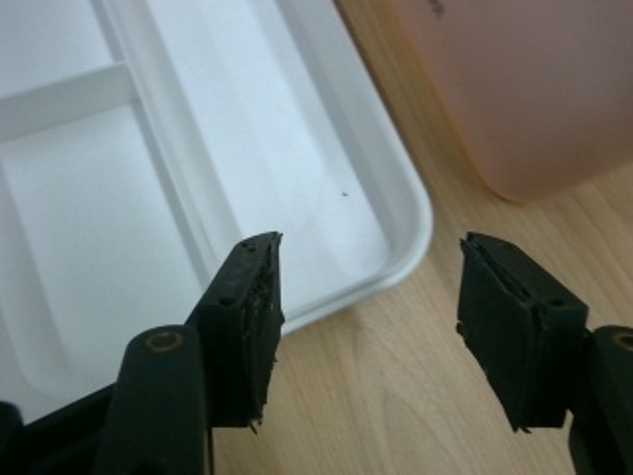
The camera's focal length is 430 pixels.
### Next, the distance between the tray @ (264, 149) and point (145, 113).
5.0 centimetres

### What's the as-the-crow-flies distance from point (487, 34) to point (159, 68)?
13.1 centimetres

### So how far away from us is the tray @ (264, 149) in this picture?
18.0 centimetres

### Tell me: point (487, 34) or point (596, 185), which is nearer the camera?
Point (487, 34)

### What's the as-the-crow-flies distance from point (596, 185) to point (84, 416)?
21.3 centimetres

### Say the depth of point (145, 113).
17.8 centimetres

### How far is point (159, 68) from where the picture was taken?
18.3 centimetres

